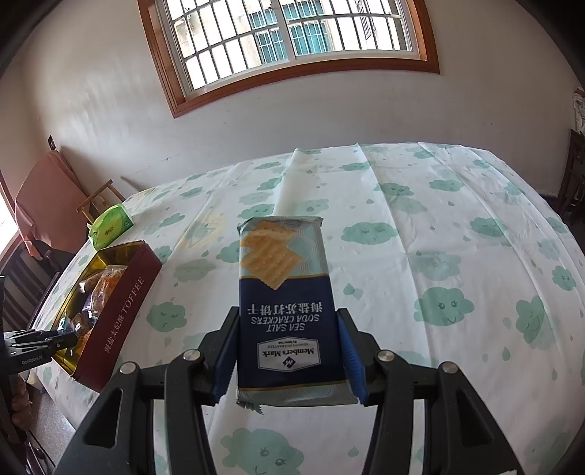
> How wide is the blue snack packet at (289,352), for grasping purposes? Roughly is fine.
2 inches.
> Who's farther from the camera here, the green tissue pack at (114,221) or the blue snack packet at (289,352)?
The green tissue pack.
